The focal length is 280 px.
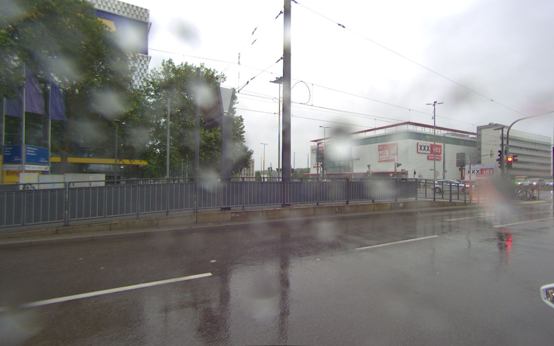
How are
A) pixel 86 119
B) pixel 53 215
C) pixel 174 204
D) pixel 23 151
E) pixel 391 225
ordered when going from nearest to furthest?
pixel 53 215, pixel 174 204, pixel 391 225, pixel 23 151, pixel 86 119

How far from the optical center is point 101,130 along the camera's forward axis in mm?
30486

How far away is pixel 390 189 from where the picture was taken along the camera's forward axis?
39.9 feet

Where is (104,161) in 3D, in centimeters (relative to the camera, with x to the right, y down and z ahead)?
(-3060, -228, 4960)

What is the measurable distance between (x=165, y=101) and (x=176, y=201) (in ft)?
8.38

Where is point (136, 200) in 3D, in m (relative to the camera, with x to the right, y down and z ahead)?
(-3.56, 0.62, 7.11)

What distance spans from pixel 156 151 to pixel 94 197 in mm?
32798

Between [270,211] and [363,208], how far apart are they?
4.17 m

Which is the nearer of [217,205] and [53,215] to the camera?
[53,215]

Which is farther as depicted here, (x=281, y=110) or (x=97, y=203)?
(x=281, y=110)

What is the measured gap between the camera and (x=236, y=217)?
27.1 feet

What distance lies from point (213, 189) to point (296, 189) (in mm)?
2896

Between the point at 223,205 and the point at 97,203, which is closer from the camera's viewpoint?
the point at 97,203

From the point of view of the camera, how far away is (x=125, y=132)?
1207 inches

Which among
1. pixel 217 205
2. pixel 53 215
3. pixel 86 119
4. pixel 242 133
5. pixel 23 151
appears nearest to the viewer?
pixel 53 215

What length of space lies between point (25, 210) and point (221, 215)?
4.26m

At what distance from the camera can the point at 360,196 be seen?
444 inches

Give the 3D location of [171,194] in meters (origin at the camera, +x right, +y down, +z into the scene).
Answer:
(-2.84, 0.50, 7.47)

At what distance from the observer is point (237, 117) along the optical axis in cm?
4032

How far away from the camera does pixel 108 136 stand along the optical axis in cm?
3576

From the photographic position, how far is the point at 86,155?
4747 cm

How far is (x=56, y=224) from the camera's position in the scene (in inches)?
244

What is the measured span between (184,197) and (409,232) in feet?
32.5
